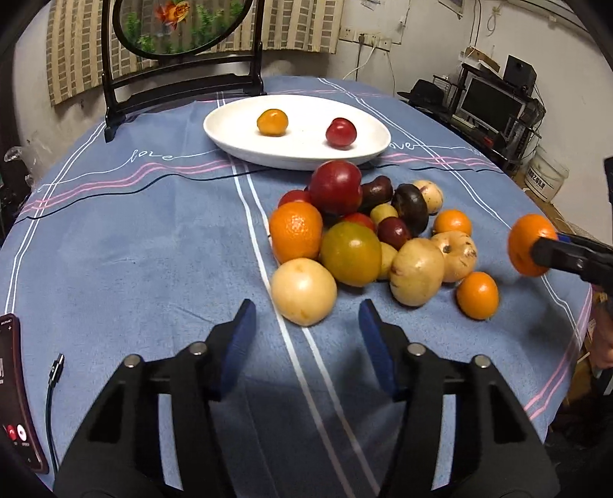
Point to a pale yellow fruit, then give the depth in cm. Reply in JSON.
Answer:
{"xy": [304, 290], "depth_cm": 12.3}

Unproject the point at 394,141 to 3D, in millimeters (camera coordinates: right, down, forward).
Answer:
(145, -168, 346)

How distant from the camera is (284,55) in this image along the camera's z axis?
878 millimetres

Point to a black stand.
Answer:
[184,27]

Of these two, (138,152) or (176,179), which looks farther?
(138,152)

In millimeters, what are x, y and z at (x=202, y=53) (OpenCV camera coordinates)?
(-427, -784, 661)

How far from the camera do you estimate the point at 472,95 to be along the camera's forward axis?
102.4 centimetres

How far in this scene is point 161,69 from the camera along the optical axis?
318 mm

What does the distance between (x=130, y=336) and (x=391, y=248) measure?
189 millimetres

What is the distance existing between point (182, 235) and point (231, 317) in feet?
0.28

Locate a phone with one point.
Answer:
(15,383)

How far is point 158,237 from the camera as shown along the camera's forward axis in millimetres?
166

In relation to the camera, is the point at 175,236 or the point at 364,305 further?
the point at 175,236

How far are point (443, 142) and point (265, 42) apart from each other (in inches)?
35.28

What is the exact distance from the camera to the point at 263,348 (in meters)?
0.12

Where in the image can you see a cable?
(53, 375)

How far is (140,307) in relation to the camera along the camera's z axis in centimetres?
12.5

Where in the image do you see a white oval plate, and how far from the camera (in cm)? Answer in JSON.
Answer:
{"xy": [229, 126], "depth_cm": 29.2}

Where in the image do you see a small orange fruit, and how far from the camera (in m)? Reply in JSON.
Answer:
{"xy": [272, 122], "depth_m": 0.276}

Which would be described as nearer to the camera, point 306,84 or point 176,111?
point 176,111

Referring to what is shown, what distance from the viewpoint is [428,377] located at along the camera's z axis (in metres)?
0.06

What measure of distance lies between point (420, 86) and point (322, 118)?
1.12 metres

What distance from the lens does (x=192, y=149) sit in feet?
0.88
